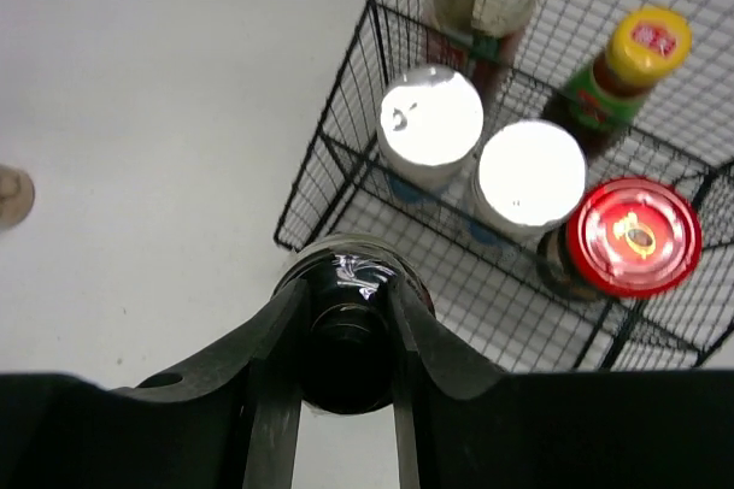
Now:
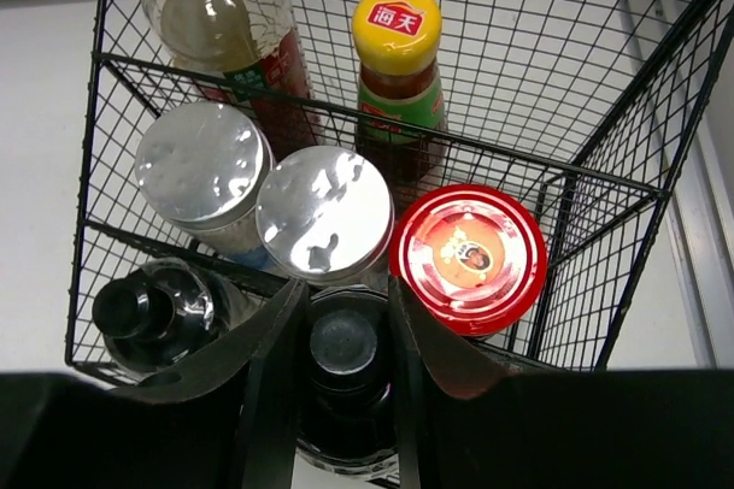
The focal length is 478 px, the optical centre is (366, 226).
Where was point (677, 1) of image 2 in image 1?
out of view
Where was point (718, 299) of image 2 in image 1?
out of view
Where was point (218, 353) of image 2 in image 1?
on the gripper
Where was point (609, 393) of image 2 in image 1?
on the gripper
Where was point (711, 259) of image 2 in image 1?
out of view
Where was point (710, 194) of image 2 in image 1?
out of view
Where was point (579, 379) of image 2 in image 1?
on the gripper
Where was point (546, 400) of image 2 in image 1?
on the gripper
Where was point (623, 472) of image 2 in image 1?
on the gripper
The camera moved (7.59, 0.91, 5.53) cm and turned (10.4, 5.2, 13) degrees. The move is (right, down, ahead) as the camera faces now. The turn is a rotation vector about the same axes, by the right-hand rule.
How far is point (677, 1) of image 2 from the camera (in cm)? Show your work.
Same point in image 1: out of view, so can't triangulate
Depth ~ 45.0 cm
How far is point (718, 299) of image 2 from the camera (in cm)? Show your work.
Same point in image 1: out of view, so can't triangulate
Depth ~ 35.6 cm
